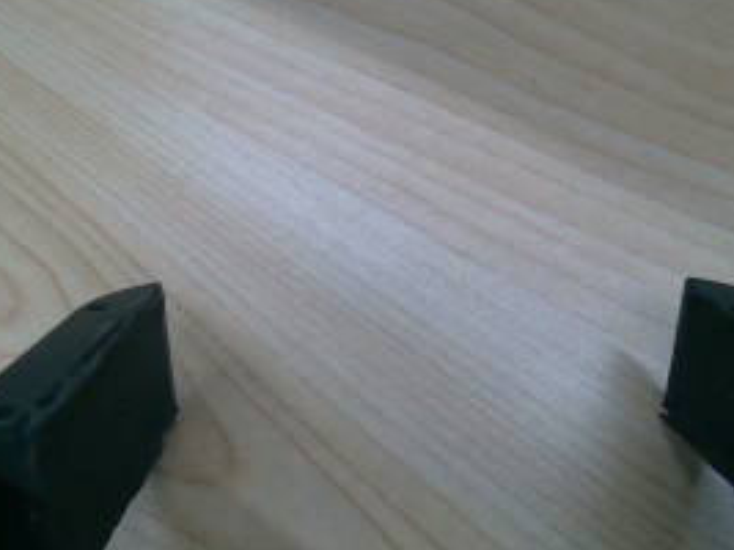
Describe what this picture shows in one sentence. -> A light wooden surface with visible grain is seen up close, with a dark gripper finger at the left and right edges.
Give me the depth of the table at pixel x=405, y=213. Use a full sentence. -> The table at pixel x=405, y=213 has a depth from the camera of 0.117 m.
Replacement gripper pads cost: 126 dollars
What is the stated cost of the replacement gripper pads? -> The replacement gripper pads cost 126 dollars.
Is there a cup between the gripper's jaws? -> No, there is no cup between the jaws.
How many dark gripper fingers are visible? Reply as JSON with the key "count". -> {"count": 2}
